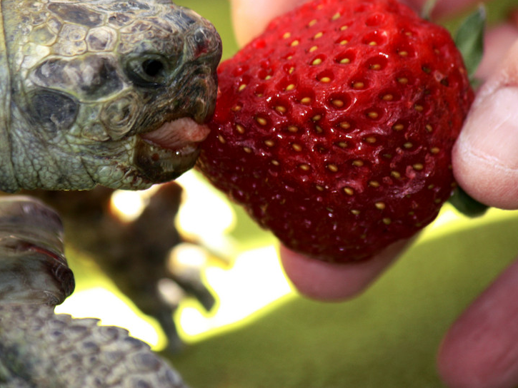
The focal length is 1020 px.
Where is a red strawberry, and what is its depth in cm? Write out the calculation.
Pixel: (339, 125)
Endpoints: (262, 226), (423, 21)
Span in pixels = √((423 - 262)² + (226 - 21)²) = 261 px
Real span ≈ 3.7 cm
Distance from the camera = focal length · real span / span in pixels = 1020 · 3.7 / 261 = 14.5 cm
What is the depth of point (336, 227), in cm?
15.1
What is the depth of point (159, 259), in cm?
20.6
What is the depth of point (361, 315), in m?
0.20
